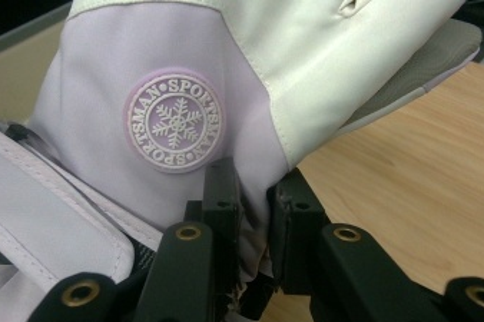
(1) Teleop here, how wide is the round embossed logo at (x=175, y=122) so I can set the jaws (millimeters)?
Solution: 27 millimeters.
